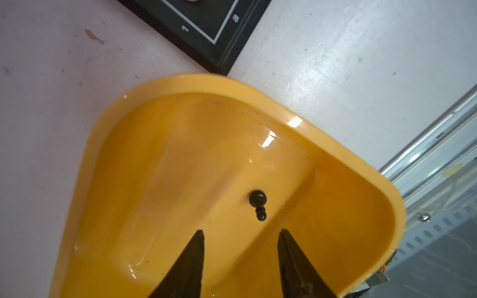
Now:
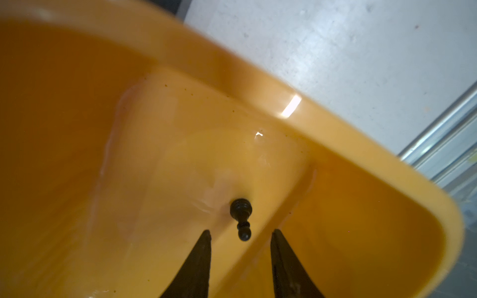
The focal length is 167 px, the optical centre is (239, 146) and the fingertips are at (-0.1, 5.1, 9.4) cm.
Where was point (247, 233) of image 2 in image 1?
[263, 214]
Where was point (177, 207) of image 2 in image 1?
[207, 193]
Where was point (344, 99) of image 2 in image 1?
[341, 120]
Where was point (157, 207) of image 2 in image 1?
[193, 192]
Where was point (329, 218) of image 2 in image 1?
[326, 209]
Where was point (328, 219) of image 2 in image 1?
[325, 210]
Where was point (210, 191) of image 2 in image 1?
[233, 183]
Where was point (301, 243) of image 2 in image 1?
[305, 231]
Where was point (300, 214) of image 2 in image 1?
[303, 208]
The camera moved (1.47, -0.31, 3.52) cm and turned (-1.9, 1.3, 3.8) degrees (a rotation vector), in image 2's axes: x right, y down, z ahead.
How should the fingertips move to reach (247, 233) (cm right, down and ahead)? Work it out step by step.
In image 1: (263, 214)
Lens distortion: small
Corrected for the turn = (263, 214) rotated by (1.9, -1.3, -3.8) degrees = (263, 206)
Parallax in y = 206 - 233 = -27 px
Pixels from centre = 206 - 146 = 60 px
Depth = (focal length * move down - pixels from centre * move ahead) / parallax = (167 * (-0.31) - 60 * 3.52) / (-27) = (-51.77 - 211.2) / (-27) = -262.97 / (-27) = 9.7 cm
Right of the camera ~ 0.4 cm
Down from the camera ~ 4.7 cm
Offset = (right, down, depth) - fingertips = (0.4, 4.7, 9.7) - (-0.1, 5.1, 9.4) = (0.5, -0.4, 0.3) cm
Between the fingers? yes
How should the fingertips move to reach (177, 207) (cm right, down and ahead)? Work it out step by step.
In image 1: (207, 193)
Lens distortion: small
Corrected for the turn = (207, 193) rotated by (1.9, -1.3, -3.8) degrees = (206, 189)
Parallax in x = 206 - 177 = 29 px
Pixels from centre = 206 - 239 = -33 px
Depth = (focal length * move right - pixels from centre * move ahead) / parallax = (167 * 1.47 - (-33) * 3.52) / 29 = (245.49 - (-116.16)) / 29 = 361.65 / 29 = 12.5 cm
Right of the camera ~ -4.6 cm
Down from the camera ~ 4.2 cm
Offset = (right, down, depth) - fingertips = (-4.6, 4.2, 12.5) - (-0.1, 5.1, 9.4) = (-4.5, -0.9, 3.1) cm
Between the fingers? no
